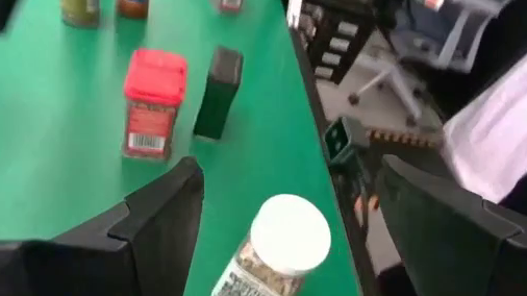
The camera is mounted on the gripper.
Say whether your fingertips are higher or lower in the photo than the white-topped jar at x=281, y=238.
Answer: Higher.
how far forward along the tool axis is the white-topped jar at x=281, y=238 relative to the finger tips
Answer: Roughly 2.2 inches.
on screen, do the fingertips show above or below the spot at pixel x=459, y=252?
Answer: Above.
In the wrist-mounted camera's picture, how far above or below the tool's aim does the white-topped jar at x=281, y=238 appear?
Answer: Down by 2.8 inches.
